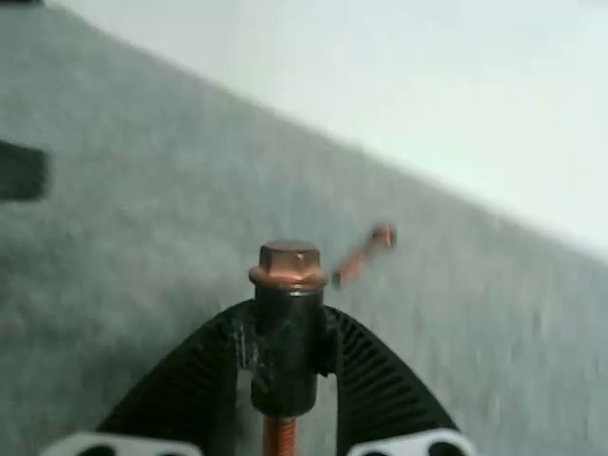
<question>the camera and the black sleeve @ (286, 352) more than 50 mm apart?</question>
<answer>yes</answer>
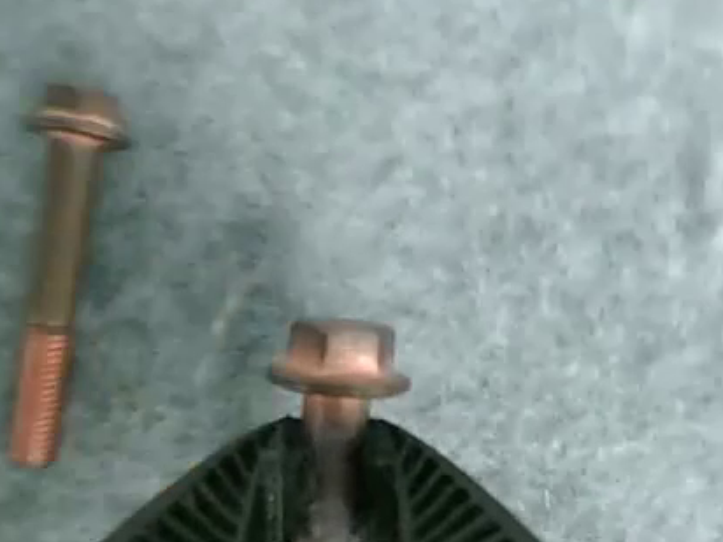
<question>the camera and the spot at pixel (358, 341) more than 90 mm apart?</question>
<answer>yes</answer>
